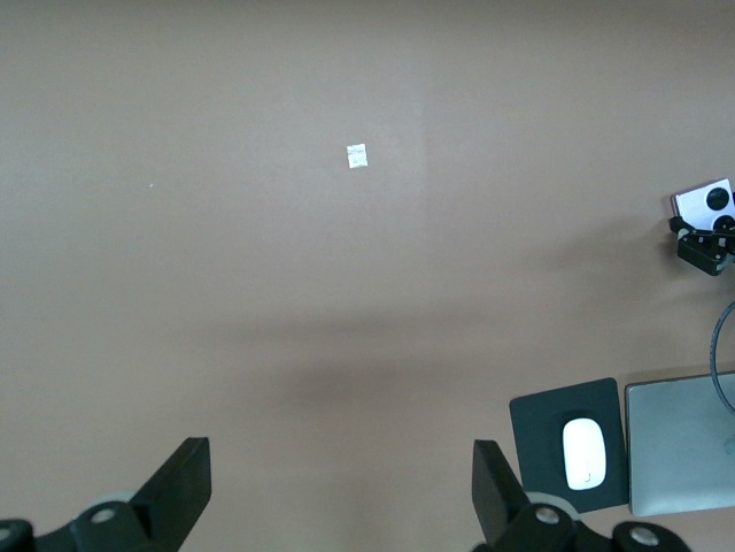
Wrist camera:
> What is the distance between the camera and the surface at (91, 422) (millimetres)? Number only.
642
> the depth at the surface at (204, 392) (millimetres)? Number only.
639
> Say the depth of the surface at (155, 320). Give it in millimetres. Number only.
623
